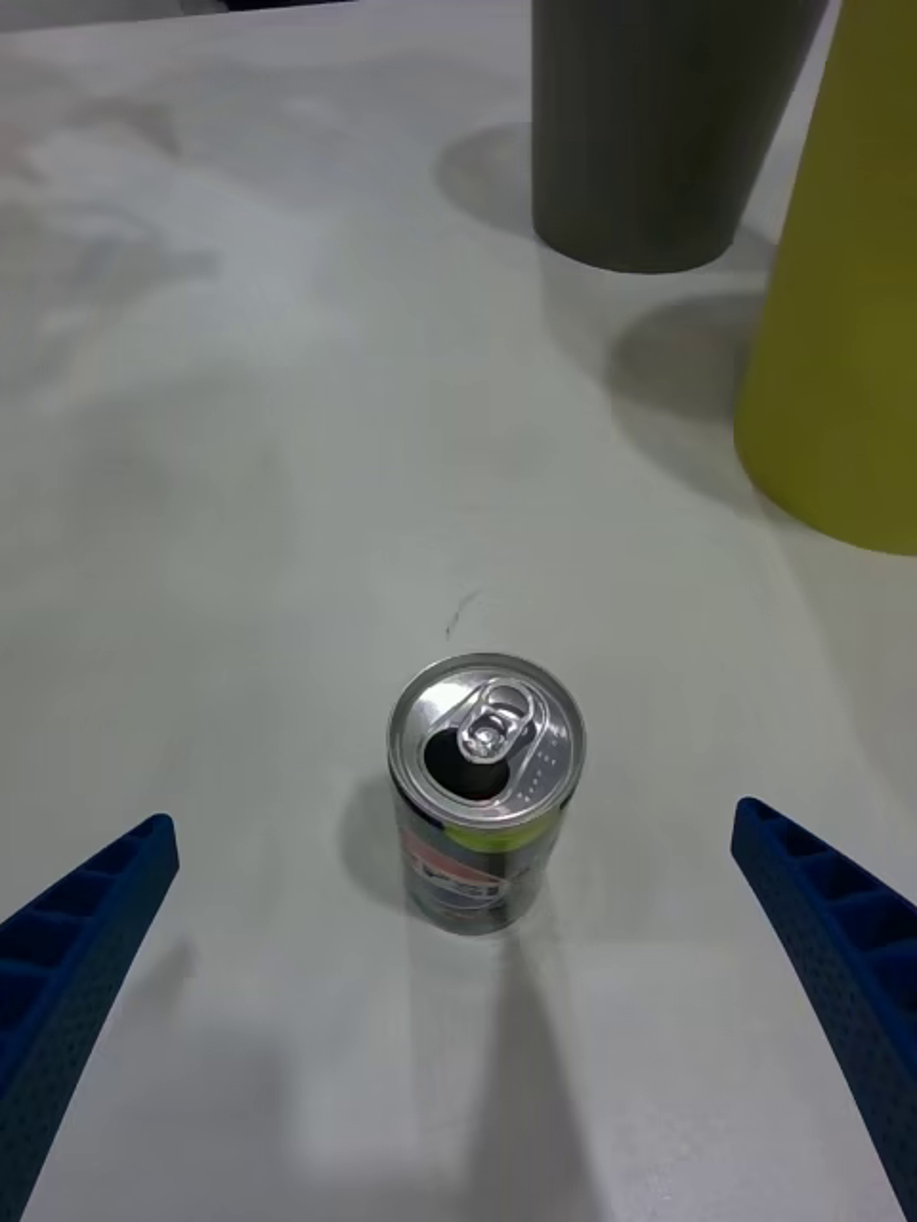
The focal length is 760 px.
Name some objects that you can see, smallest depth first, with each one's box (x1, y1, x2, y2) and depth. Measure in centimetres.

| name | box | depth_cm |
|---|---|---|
| silver soda can | [388, 653, 585, 934] | 19.4 |
| yellow-green cup | [736, 0, 917, 554] | 34.2 |
| dark gray cup | [533, 0, 827, 273] | 44.8 |

